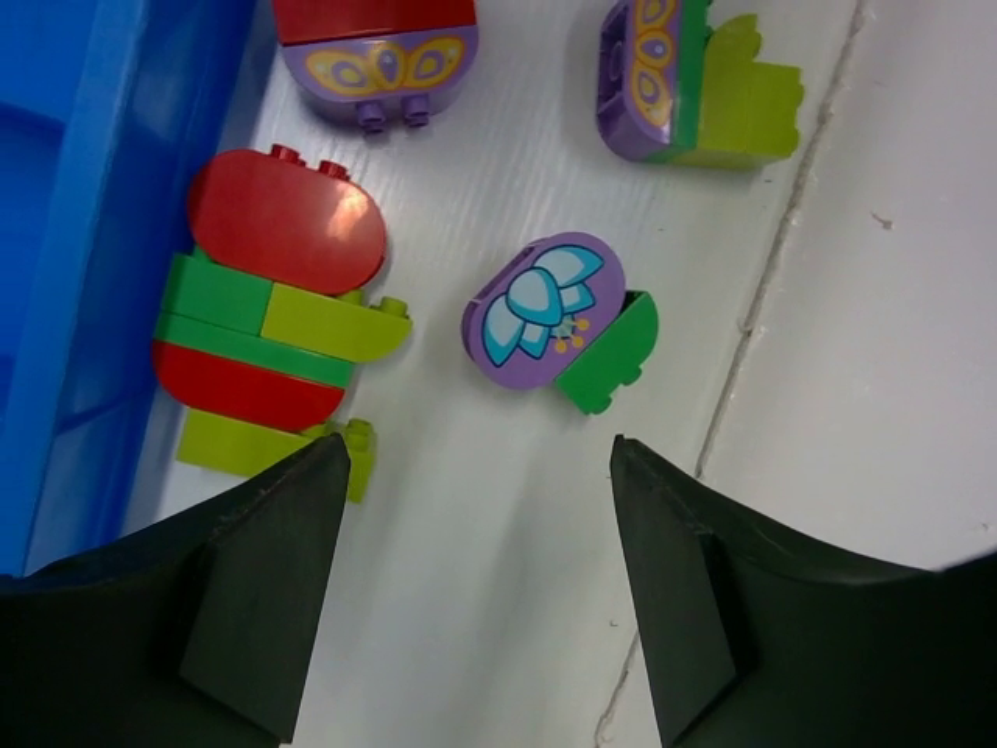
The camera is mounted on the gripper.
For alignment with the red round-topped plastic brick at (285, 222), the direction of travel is left.
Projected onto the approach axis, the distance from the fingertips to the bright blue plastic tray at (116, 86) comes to 2.3 inches.
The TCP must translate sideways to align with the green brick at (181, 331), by 3.8 inches left.
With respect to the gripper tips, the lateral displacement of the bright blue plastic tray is 3.2 inches left.
